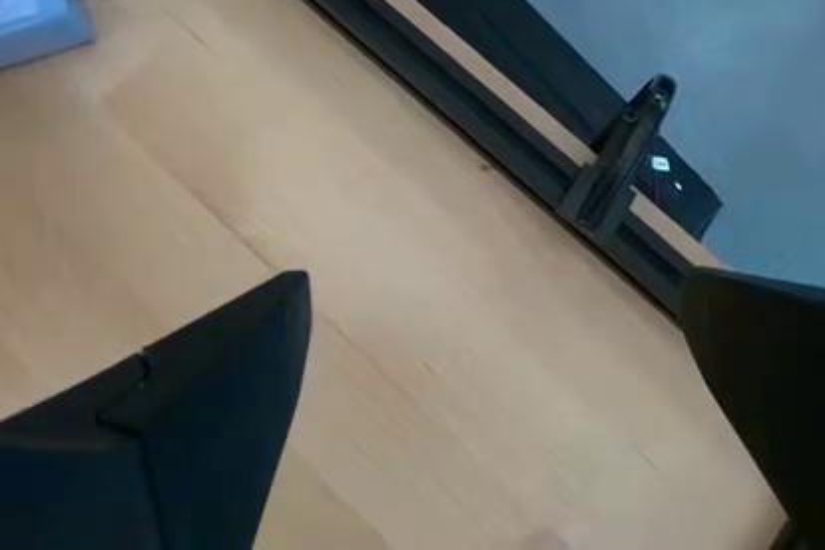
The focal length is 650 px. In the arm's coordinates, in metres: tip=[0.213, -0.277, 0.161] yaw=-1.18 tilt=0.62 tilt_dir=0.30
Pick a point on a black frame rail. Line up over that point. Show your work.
Black frame rail: pixel (547, 172)
Going straight down, the gripper lands at: (439, 336)
Gap right in the image ≈ 0.046 m
Gap up in the image ≈ 0.069 m
Image right, in the arm's axes = (cos(yaw), sin(yaw)) = (cos(-1.18), sin(-1.18)) = (0.381, -0.925)
Image up, in the arm's axes = (-sin(yaw), cos(yaw)) = (0.925, 0.381)
Move = gap right * image right + gap up * image up = 0.046 * (0.381, -0.925) + 0.069 * (0.925, 0.381) = (0.081, -0.016) m
Goal = tip + move = (0.213, -0.277) + (0.081, -0.016) = (0.294, -0.293) m
Distance to move = sqrt(0.081^2 + (-0.016)^2) = 0.083 m
Already lined up (within 0.02 m)? 0.083 >= 0.02, so no
